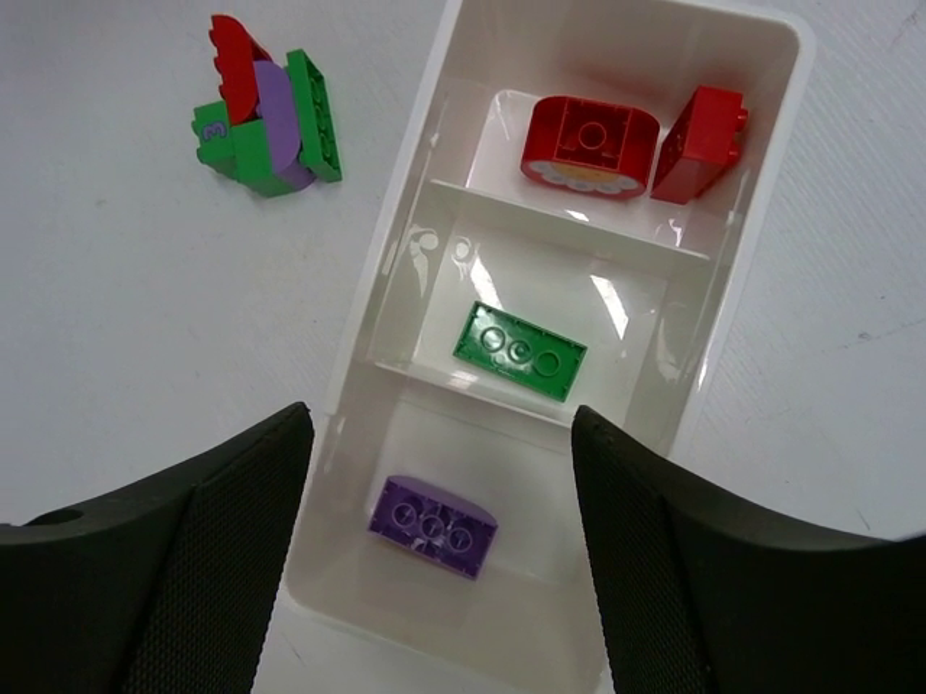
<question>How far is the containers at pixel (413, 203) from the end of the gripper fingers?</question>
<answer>approx. 0.126 m</answer>
